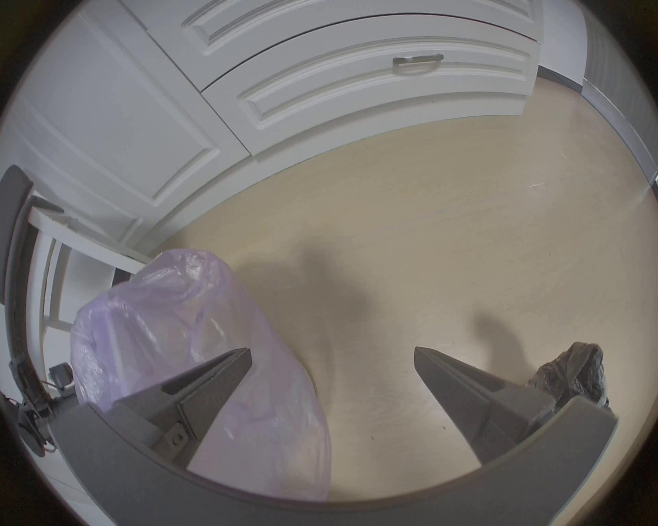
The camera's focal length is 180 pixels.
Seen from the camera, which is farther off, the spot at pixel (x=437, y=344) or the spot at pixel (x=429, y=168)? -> the spot at pixel (x=429, y=168)
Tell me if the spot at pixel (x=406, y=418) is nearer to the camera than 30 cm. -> yep
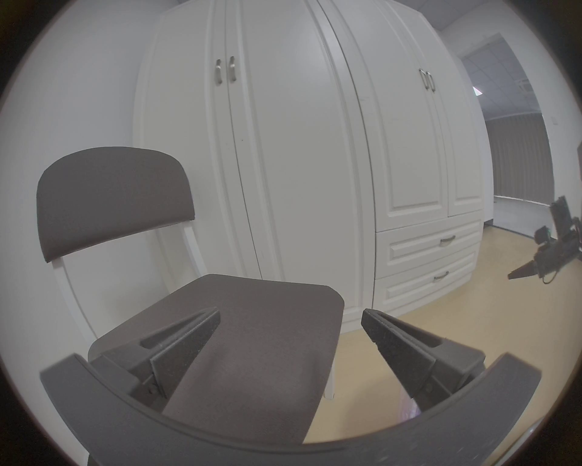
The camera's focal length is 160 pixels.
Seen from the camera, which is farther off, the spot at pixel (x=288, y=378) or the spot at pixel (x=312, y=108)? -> the spot at pixel (x=312, y=108)
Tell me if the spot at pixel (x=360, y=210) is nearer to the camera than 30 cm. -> nope
